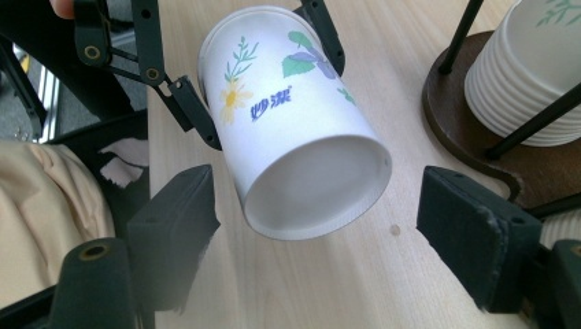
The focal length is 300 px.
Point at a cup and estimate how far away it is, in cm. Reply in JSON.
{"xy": [307, 156], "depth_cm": 9.1}
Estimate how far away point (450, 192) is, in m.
0.08
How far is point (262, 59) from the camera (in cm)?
10.8
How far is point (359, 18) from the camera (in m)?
0.24
